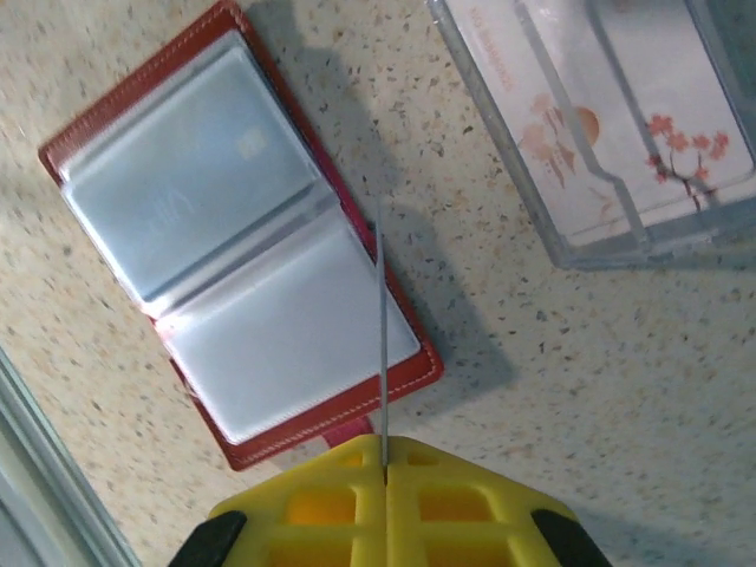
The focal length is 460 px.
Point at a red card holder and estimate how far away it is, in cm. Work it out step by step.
Pixel: (197, 176)
Endpoints: (133, 72), (350, 421)
Size in the image = √((350 − 133)² + (421 − 72)²) = 411 px
Real size ≈ 15.7 cm
Distance = focal length × real size / size in the image = 460 × 15.7 / 411 = 17.6 cm
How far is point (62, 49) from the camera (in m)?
0.184
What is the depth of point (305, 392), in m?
0.183
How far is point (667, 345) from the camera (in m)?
0.162
